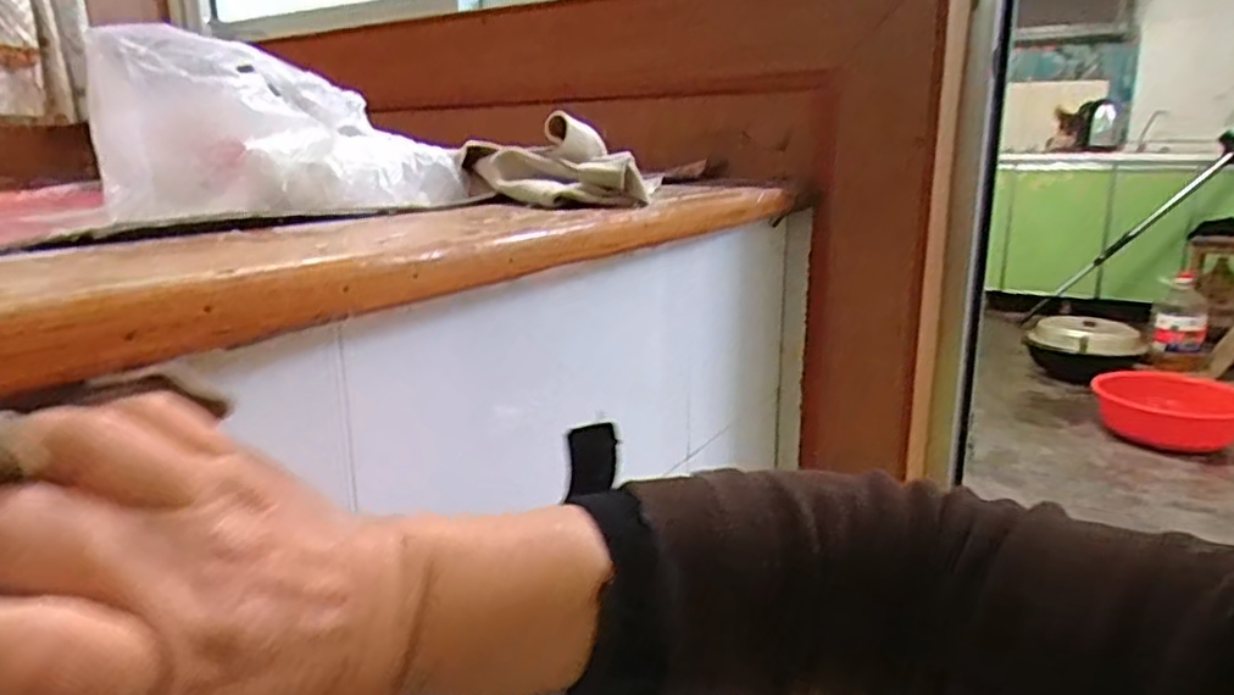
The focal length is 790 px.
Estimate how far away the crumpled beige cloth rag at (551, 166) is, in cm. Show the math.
Endpoints: (460, 162), (635, 159)
Actual size ≈ 10.6 cm
Apparent size = √((635 − 460)² + (162 − 159)²) = 175 px
Depth = focal length × actual size / apparent size = 790 × 10.6 / 175 = 47.9 cm
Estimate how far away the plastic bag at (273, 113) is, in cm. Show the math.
Endpoints: (99, 171), (457, 152)
Actual size ≈ 20.0 cm
Apparent size = √((457 − 99)² + (171 − 152)²) = 359 px
Depth = focal length × actual size / apparent size = 790 × 20.0 / 359 = 44.0 cm
